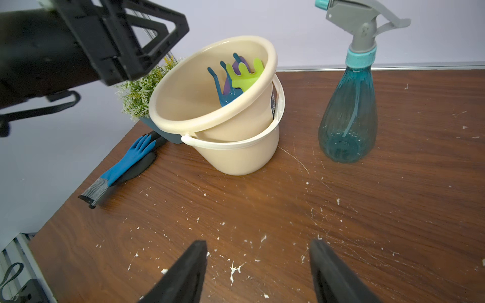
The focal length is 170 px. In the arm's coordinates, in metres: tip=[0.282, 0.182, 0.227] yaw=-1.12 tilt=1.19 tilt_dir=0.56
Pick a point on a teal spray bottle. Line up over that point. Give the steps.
Teal spray bottle: at (347, 118)
Where the gripper would land: (291, 286)
Offset right in the picture ≈ 0.120 m
Offset up in the picture ≈ 0.174 m
Picture right, in the arm's axes = (cos(yaw), sin(yaw)) = (cos(-1.12), sin(-1.12)) = (0.436, -0.900)
Picture up, in the arm's axes = (-sin(yaw), cos(yaw)) = (0.900, 0.436)
Move = offset right * picture right + offset up * picture up = 0.120 * (0.436, -0.900) + 0.174 * (0.900, 0.436) = (0.209, -0.032) m
New position = tip + move = (0.282, 0.182) + (0.209, -0.032) = (0.491, 0.150) m
Distance to move = sqrt(0.209^2 + (-0.032)^2) = 0.211 m
Lined up before moving (within 0.02 m)? 0.211 >= 0.02, so no
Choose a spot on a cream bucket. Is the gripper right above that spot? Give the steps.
Cream bucket: at (236, 154)
Where the gripper would land: (291, 286)
Offset right in the picture ≈ -0.059 m
Offset up in the picture ≈ 0.167 m
Picture right, in the arm's axes = (cos(yaw), sin(yaw)) = (cos(-1.12), sin(-1.12)) = (0.436, -0.900)
Picture up, in the arm's axes = (-sin(yaw), cos(yaw)) = (0.900, 0.436)
Move = offset right * picture right + offset up * picture up = -0.059 * (0.436, -0.900) + 0.167 * (0.900, 0.436) = (0.125, 0.126) m
New position = tip + move = (0.282, 0.182) + (0.125, 0.126) = (0.407, 0.308) m
Distance to move = sqrt(0.125^2 + 0.126^2) = 0.177 m
Lined up (within 0.02 m)? 0.177 >= 0.02, so no
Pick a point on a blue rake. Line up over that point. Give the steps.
Blue rake: at (222, 97)
Where the gripper would land: (291, 286)
Offset right in the picture ≈ -0.083 m
Offset up in the picture ≈ 0.283 m
Picture right, in the arm's axes = (cos(yaw), sin(yaw)) = (cos(-1.12), sin(-1.12)) = (0.436, -0.900)
Picture up, in the arm's axes = (-sin(yaw), cos(yaw)) = (0.900, 0.436)
Move = offset right * picture right + offset up * picture up = -0.083 * (0.436, -0.900) + 0.283 * (0.900, 0.436) = (0.219, 0.198) m
New position = tip + move = (0.282, 0.182) + (0.219, 0.198) = (0.501, 0.380) m
Distance to move = sqrt(0.219^2 + 0.198^2) = 0.295 m
Lined up before moving (within 0.02 m)? 0.295 >= 0.02, so no
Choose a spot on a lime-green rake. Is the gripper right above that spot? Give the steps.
Lime-green rake: at (245, 77)
Where the gripper would land: (291, 286)
Offset right in the picture ≈ -0.025 m
Offset up in the picture ≈ 0.288 m
Picture right, in the arm's axes = (cos(yaw), sin(yaw)) = (cos(-1.12), sin(-1.12)) = (0.436, -0.900)
Picture up, in the arm's axes = (-sin(yaw), cos(yaw)) = (0.900, 0.436)
Move = offset right * picture right + offset up * picture up = -0.025 * (0.436, -0.900) + 0.288 * (0.900, 0.436) = (0.248, 0.148) m
New position = tip + move = (0.282, 0.182) + (0.248, 0.148) = (0.530, 0.330) m
Distance to move = sqrt(0.248^2 + 0.148^2) = 0.289 m
Lined up (within 0.02 m)? 0.289 >= 0.02, so no
